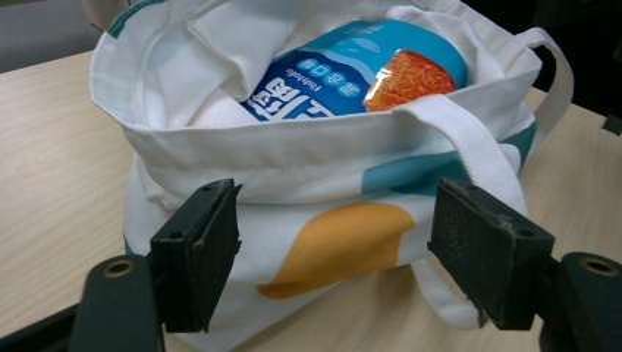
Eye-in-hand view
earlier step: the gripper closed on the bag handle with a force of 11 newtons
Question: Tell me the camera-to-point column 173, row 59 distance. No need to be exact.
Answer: 21 cm

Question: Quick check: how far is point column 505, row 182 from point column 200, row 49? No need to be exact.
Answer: 20 cm

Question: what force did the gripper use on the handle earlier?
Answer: it used a force of 11 newtons.

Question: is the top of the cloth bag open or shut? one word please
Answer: open

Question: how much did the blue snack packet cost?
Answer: can't tell from the photo

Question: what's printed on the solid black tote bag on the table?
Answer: the bag is white, not black

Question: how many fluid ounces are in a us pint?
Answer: there are 16 us fluid ounces in a us pint.

